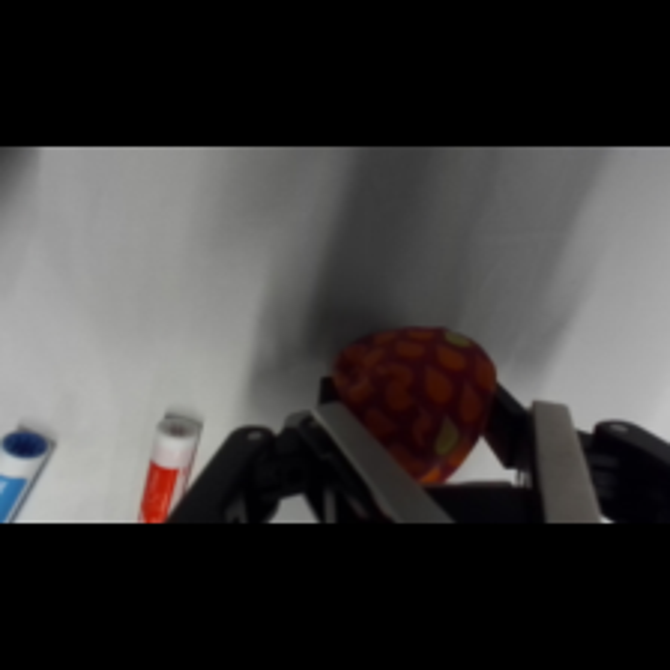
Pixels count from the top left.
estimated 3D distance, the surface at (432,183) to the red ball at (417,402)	91 millimeters.
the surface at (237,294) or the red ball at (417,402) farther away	The surface at (237,294).
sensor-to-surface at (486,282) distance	161 millimeters.
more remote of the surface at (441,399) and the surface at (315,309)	The surface at (315,309).
